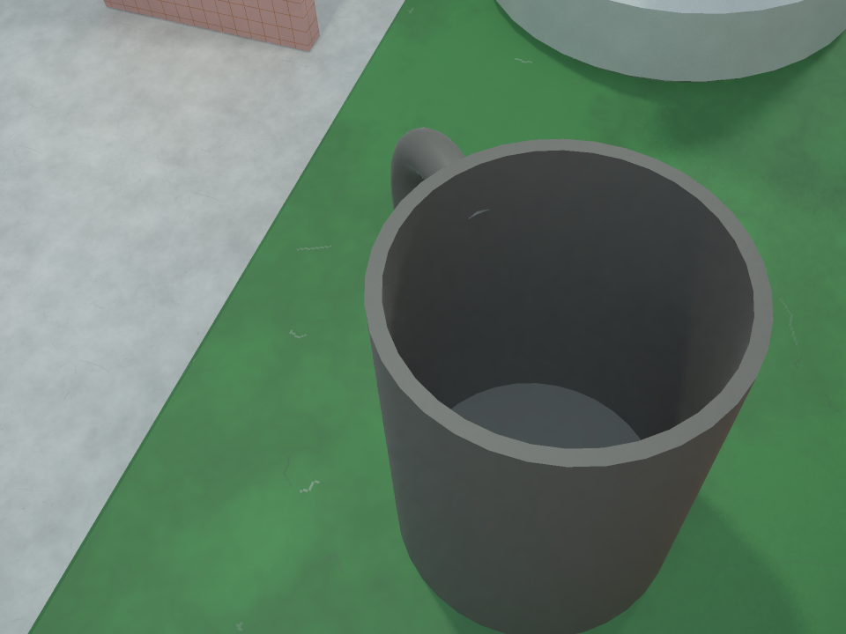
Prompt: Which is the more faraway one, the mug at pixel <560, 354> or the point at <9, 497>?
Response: It would be the point at <9, 497>.

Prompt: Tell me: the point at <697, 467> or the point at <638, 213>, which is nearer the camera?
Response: The point at <697, 467> is nearer.

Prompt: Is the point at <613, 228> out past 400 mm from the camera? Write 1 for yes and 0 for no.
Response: 0

